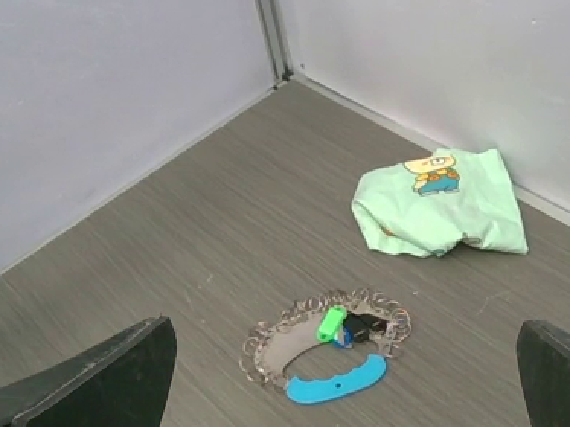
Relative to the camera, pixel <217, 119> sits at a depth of 105.2 centimeters.
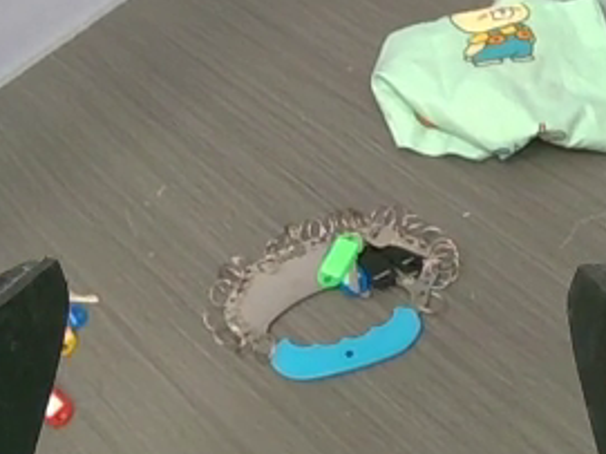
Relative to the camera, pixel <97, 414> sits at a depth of 68.4 centimeters.
